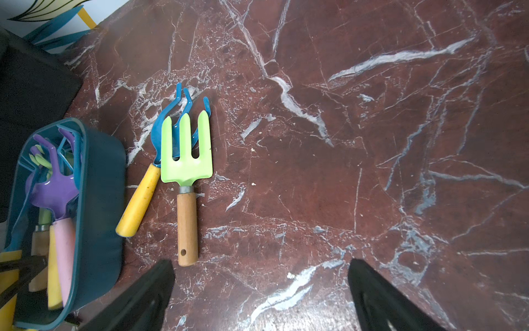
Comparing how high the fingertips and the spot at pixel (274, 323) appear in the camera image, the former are higher.
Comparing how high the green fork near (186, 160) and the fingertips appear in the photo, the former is higher.
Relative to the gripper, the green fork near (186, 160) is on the left.
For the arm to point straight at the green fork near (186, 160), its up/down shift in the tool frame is 2 cm down.
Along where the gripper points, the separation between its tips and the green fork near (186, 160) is 16 cm.
